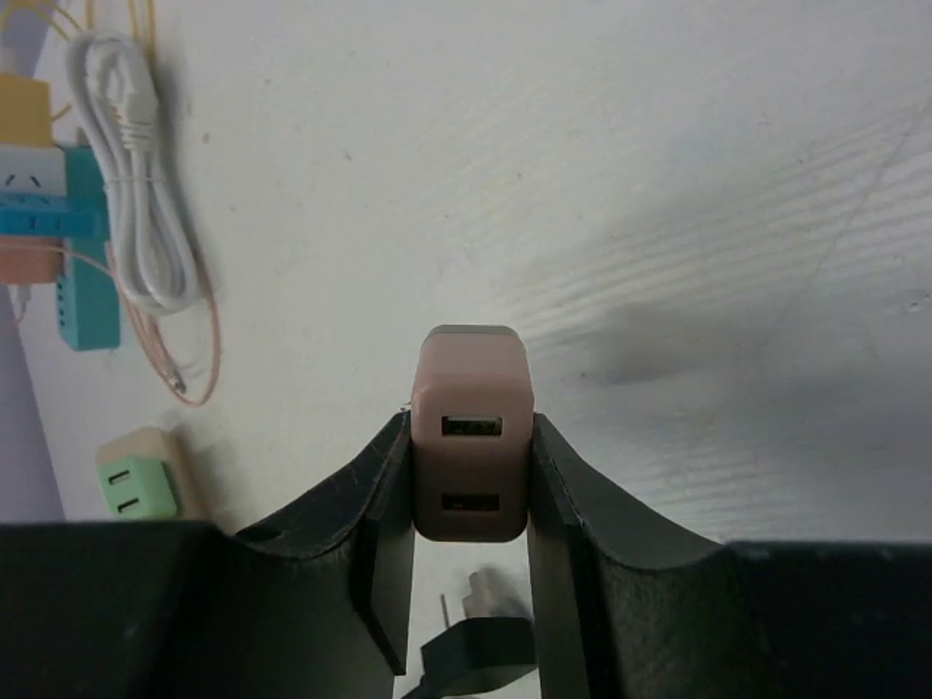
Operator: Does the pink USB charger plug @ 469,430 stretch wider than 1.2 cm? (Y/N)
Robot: Y
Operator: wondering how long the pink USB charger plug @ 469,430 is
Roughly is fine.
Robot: 5 cm
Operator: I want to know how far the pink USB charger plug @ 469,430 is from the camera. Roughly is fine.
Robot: 12 cm
